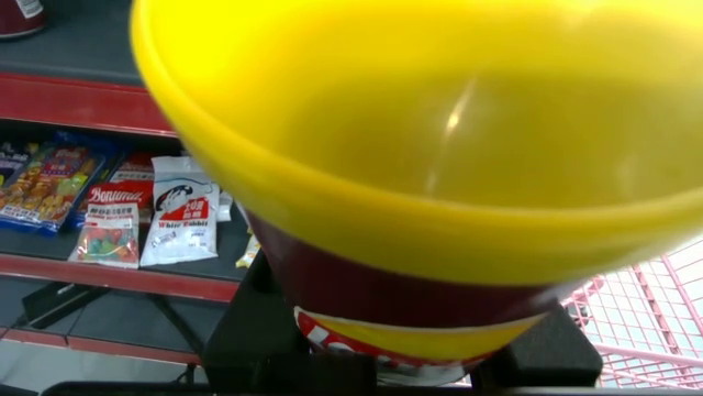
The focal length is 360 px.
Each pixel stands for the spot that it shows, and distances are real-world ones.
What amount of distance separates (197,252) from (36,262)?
300 millimetres

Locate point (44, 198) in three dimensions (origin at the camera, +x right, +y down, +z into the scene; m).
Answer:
(-0.593, -0.002, 0.697)

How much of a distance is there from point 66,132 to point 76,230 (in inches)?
10.17

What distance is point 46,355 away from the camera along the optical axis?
1.015 meters

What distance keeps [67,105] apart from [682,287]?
2.752ft

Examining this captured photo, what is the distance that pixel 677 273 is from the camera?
581 mm

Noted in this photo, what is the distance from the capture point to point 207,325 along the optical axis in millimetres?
981

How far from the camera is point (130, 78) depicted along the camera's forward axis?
0.991ft

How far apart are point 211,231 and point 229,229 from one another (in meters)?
0.038

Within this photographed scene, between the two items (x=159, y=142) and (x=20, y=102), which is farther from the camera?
(x=159, y=142)

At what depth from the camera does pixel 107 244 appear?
66.2 centimetres

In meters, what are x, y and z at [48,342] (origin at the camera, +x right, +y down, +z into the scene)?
(-0.829, 0.393, 0.993)

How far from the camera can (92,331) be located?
977mm

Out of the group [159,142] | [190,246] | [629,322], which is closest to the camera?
[629,322]

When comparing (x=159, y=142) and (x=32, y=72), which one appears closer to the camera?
(x=32, y=72)

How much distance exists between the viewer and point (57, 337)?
0.978 metres

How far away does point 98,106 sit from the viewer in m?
0.310
